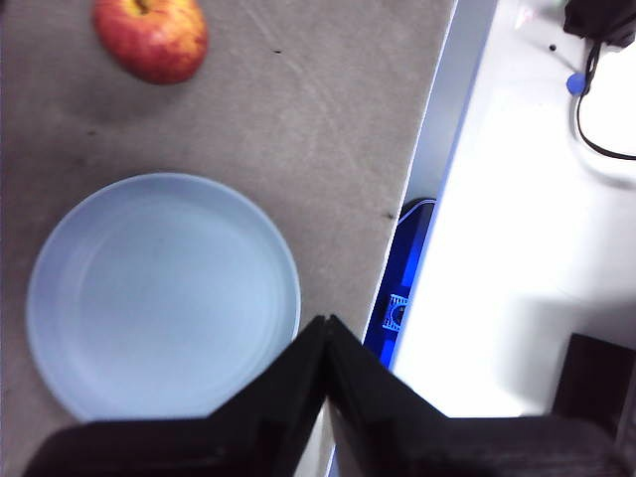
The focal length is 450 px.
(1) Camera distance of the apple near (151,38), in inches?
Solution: That's 12.6 inches.
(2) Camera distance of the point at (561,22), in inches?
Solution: That's 14.5 inches.
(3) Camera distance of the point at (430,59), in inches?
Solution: That's 14.6 inches.
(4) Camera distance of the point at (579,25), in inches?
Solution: That's 14.1 inches.
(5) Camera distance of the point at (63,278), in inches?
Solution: That's 13.6 inches.
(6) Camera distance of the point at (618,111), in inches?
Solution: That's 14.3 inches.
